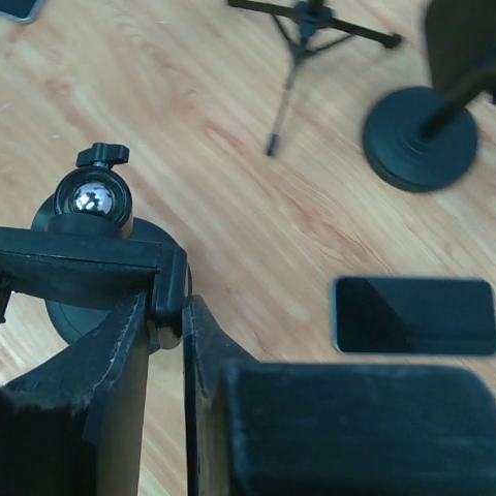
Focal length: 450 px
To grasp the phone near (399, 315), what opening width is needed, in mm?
68 mm.
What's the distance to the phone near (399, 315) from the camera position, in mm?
395 mm.
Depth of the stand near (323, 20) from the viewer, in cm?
39.6 cm.
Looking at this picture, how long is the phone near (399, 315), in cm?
14.6 cm.
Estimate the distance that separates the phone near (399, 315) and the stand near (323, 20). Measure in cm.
27.4 cm.
